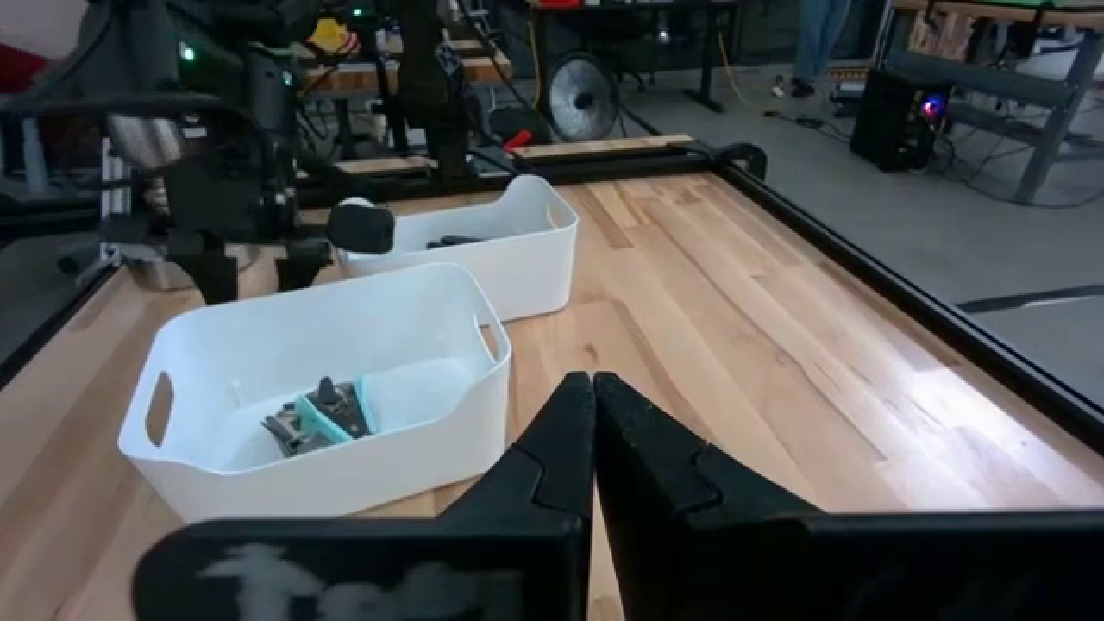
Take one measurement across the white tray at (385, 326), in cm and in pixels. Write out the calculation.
Actual span ≈ 18.8 cm
Opposite edges: (120, 441), (508, 365)
Apparent span = √((508 - 120)² + (441 - 365)²) = 395 px
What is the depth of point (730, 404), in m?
0.391
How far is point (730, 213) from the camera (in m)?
0.663
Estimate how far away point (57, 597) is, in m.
0.280
